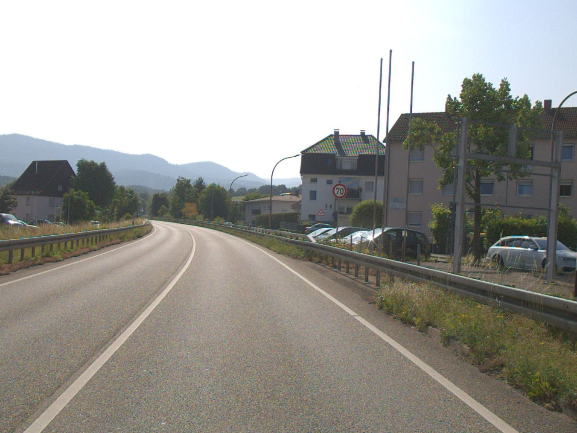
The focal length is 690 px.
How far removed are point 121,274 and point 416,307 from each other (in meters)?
10.3

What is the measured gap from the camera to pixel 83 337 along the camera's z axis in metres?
8.73

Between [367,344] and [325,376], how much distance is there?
77.8 inches

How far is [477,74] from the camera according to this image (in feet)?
98.8

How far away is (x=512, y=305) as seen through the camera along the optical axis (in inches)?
336

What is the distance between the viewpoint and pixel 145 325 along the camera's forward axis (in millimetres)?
9789

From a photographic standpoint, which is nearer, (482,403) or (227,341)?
(482,403)

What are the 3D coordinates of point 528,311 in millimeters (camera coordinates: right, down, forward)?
(2703, 1020, 7886)

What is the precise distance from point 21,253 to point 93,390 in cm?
1768

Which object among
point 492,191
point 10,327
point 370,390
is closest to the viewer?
point 370,390

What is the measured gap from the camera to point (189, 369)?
6958mm

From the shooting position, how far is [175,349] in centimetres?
815

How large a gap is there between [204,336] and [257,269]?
12298 millimetres

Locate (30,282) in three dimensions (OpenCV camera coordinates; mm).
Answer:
(-6266, 1510, 16462)

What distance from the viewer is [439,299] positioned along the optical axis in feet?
34.1

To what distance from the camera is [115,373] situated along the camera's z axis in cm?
676

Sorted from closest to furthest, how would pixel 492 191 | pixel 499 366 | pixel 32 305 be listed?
pixel 499 366 < pixel 32 305 < pixel 492 191

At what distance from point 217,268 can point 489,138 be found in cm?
1296

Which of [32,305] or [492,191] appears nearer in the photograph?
[32,305]

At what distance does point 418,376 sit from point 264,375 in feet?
5.06

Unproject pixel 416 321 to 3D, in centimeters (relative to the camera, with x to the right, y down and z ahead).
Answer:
(190, 148, 1031)

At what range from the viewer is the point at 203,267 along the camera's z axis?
2171cm

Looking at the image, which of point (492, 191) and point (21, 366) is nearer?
point (21, 366)
